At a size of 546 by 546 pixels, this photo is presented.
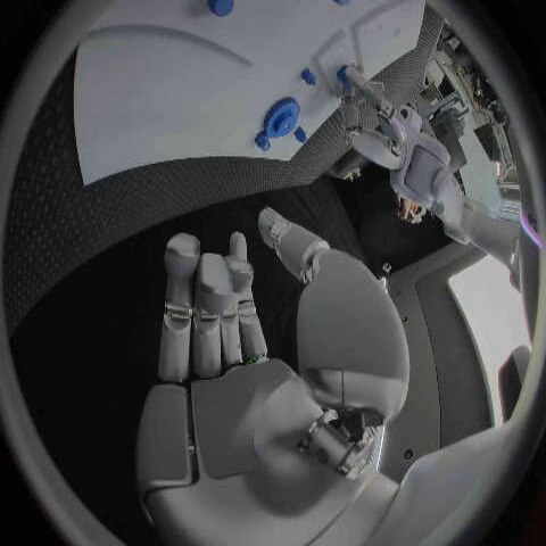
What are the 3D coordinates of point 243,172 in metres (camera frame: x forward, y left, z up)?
(0.278, 0.048, 0.159)

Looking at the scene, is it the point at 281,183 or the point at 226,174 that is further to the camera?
the point at 281,183

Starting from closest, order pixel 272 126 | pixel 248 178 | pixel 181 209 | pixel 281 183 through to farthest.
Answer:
pixel 272 126 → pixel 181 209 → pixel 248 178 → pixel 281 183

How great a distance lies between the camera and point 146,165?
0.116 meters

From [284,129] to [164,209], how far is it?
20.7 cm

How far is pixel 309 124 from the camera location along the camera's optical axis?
0.819 feet

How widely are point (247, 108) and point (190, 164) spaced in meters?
0.091

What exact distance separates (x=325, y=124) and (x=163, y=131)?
1.119 ft

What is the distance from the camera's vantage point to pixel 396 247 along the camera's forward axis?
11.833ft

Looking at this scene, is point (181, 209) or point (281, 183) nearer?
point (181, 209)

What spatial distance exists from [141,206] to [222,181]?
146 millimetres

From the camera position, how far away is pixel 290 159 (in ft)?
1.173

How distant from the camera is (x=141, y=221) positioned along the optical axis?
17.4 centimetres

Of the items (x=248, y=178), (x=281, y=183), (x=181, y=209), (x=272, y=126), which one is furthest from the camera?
(x=281, y=183)

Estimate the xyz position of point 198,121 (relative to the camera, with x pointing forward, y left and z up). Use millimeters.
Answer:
(118, 72, 124)

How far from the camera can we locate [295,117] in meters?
0.181

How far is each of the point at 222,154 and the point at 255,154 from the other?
0.249 ft

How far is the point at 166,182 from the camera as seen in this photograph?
0.523 ft

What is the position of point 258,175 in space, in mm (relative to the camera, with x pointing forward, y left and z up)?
(332, 23, 181)

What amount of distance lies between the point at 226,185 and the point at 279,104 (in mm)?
161

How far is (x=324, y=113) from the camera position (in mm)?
234

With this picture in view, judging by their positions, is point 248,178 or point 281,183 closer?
point 248,178

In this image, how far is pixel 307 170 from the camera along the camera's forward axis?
0.521m
